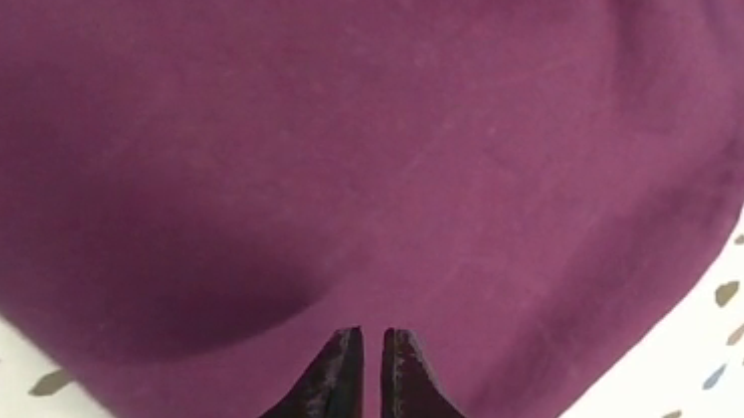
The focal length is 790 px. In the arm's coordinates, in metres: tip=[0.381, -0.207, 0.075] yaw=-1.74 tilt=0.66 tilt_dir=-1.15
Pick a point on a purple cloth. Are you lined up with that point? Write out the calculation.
Purple cloth: pixel (242, 39)
Going straight down, the gripper lands at: (293, 252)
Error right in the picture: about -0.005 m
Error up in the picture: about 0.049 m
Picture right, in the arm's axes = (cos(yaw), sin(yaw)) = (cos(-1.74), sin(-1.74)) = (-0.168, -0.986)
Picture up, in the arm's axes = (-sin(yaw), cos(yaw)) = (0.986, -0.168)
Move = error right * picture right + error up * picture up = -0.005 * (-0.168, -0.986) + 0.049 * (0.986, -0.168) = (0.049, -0.003) m
New position = tip + move = (0.381, -0.207) + (0.049, -0.003) = (0.430, -0.210) m
Length of the move = sqrt(0.049^2 + (-0.003)^2) = 0.049 m
Lined up (within 0.02 m)? 0.049 >= 0.02, so no
